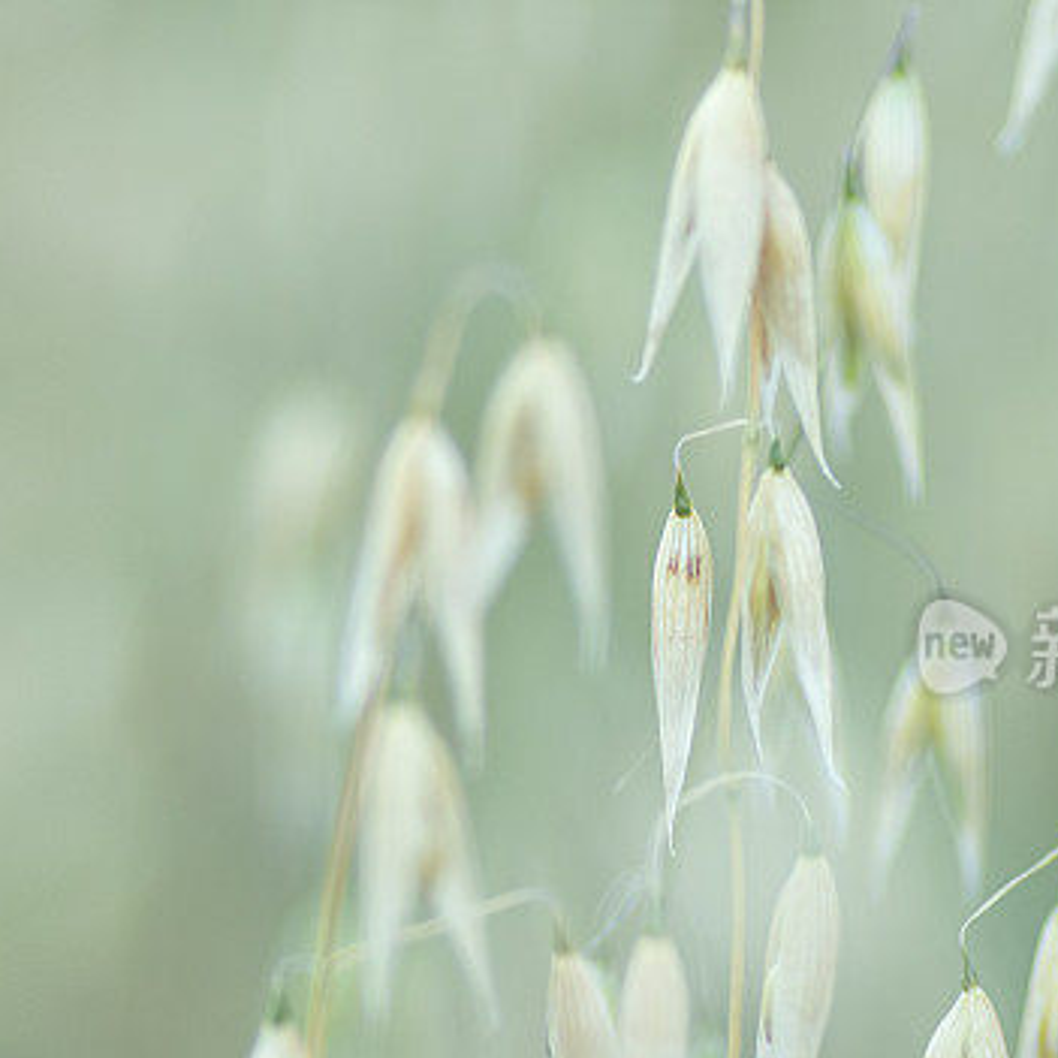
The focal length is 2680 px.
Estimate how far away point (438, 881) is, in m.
0.23
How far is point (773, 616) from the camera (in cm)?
18.5
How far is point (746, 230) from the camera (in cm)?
17.7
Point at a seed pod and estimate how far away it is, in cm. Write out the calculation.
Pixel: (679, 640)
Edges: (667, 845), (679, 480)
Size in pixels = √((679 − 667)² + (845 − 480)²) = 365 px
Physical size ≈ 2.4 cm
Depth = focal length × physical size ÷ size in pixels = 2680 × 2.4 ÷ 365 = 17.6 cm
